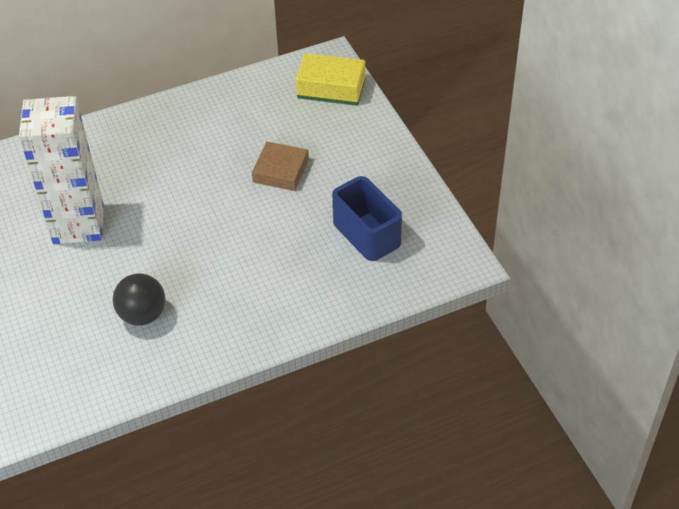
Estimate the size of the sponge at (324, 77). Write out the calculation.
Real size ≈ 10.0 cm
Edges: (297, 74), (363, 83)
Size in pixels = √((363 − 297)² + (83 − 74)²) = 67 px
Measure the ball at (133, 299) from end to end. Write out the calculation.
Real size ≈ 6.5 cm
Edges: (112, 299), (165, 299)
Size in pixels = 165 − 112 = 53 px
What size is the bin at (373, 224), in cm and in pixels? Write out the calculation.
Real size ≈ 11.4 cm
Edges: (338, 187), (396, 249)
Size in pixels = √((396 − 338)² + (249 − 187)²) = 85 px
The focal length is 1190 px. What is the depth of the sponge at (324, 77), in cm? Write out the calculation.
Distance from the camera = focal length × real size / size in pixels = 1190 × 10.0 / 67 = 177.6 cm
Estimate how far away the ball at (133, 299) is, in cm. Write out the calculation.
Distance from the camera = focal length × real size / size in pixels = 1190 × 6.5 / 53 = 145.9 cm
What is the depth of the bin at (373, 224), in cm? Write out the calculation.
Distance from the camera = focal length × real size / size in pixels = 1190 × 11.4 / 85 = 159.6 cm
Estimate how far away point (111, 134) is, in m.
1.757
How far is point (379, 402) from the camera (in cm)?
253.8
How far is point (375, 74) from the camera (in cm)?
319.9
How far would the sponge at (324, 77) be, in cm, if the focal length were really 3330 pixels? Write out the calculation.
Distance from the camera = focal length × real size / size in pixels = 3330 × 10.0 / 67 = 497.0 cm
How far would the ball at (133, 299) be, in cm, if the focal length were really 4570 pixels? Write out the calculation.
Distance from the camera = focal length × real size / size in pixels = 4570 × 6.5 / 53 = 560.5 cm
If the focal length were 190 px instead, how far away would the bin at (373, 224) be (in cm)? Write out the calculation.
Distance from the camera = focal length × real size / size in pixels = 190 × 11.4 / 85 = 25.5 cm
